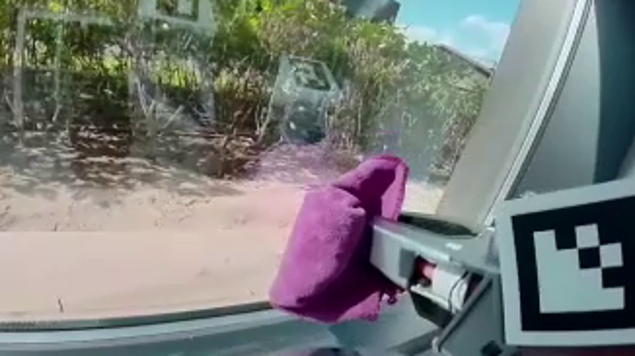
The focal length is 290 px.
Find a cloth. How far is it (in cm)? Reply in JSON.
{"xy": [339, 244], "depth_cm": 20.5}
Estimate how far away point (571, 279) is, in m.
0.09
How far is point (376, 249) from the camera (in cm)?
19.9
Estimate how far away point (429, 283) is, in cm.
17.3
